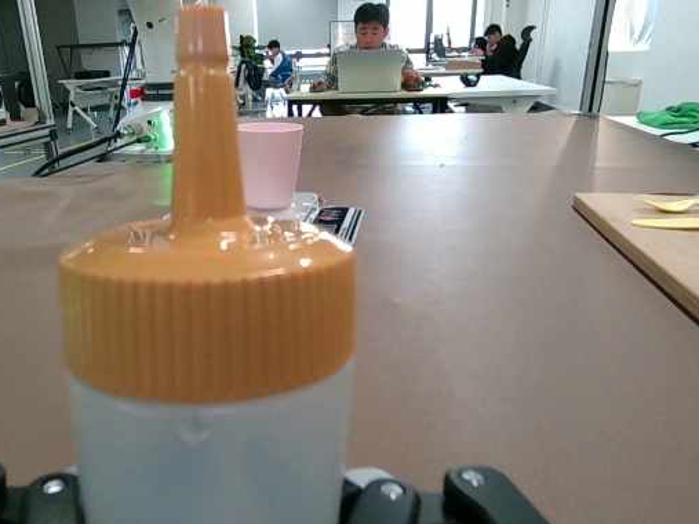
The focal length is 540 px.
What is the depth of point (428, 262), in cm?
51.1
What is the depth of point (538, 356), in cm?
34.9
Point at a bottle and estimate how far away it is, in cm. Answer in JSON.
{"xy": [208, 315], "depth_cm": 6.9}
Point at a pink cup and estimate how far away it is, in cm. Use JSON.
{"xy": [270, 146], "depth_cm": 53.2}
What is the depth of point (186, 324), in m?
0.069
